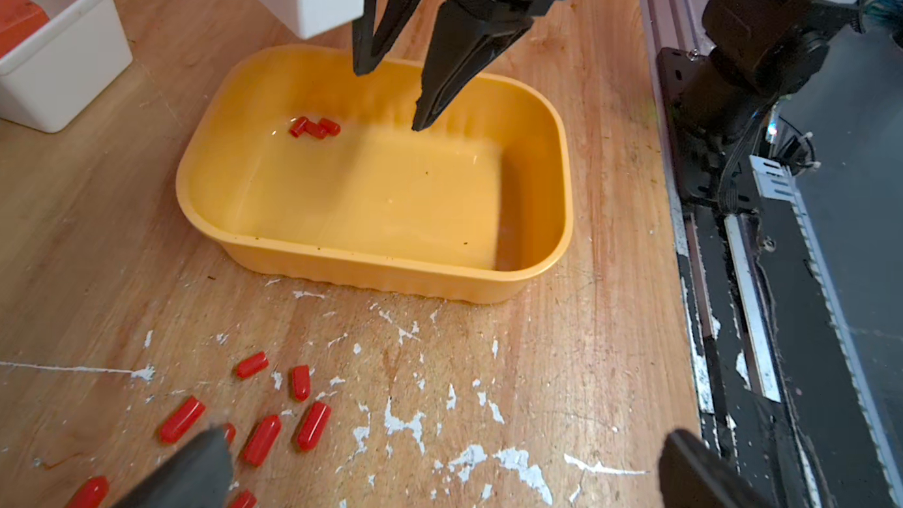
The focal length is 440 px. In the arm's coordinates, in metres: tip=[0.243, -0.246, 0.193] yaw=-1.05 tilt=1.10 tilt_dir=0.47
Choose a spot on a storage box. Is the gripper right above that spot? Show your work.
Storage box: at (386, 207)
Where the gripper would land: (406, 504)
Error right in the image ≈ -0.024 m
Error up in the image ≈ 0.182 m
Image right, in the arm's axes = (cos(yaw), sin(yaw)) = (cos(-1.05), sin(-1.05)) = (0.498, -0.867)
Image up, in the arm's axes = (-sin(yaw), cos(yaw)) = (0.867, 0.498)
Move = error right · image right + error up · image up = -0.024 · (0.498, -0.867) + 0.182 · (0.867, 0.498) = (0.146, 0.111) m
New position = tip + move = (0.243, -0.246) + (0.146, 0.111) = (0.389, -0.135) m
Length of the move = √(0.146² + 0.111²) = 0.183 m
Lined up (within 0.02 m)? 0.183 ≥ 0.02, so no
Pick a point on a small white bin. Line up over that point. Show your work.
Small white bin: at (55, 71)
Where the gripper would land: (406, 504)
Error right in the image ≈ -0.270 m
Error up in the image ≈ 0.244 m
Image right, in the arm's axes = (cos(yaw), sin(yaw)) = (cos(-1.05), sin(-1.05)) = (0.498, -0.867)
Image up, in the arm's axes = (-sin(yaw), cos(yaw)) = (0.867, 0.498)
Move = error right · image right + error up · image up = -0.270 · (0.498, -0.867) + 0.244 · (0.867, 0.498) = (0.077, 0.356) m
New position = tip + move = (0.243, -0.246) + (0.077, 0.356) = (0.320, 0.110) m
Length of the move = √(0.077² + 0.356²) = 0.364 m
Lined up already (within 0.02 m)? 0.364 ≥ 0.02, so no
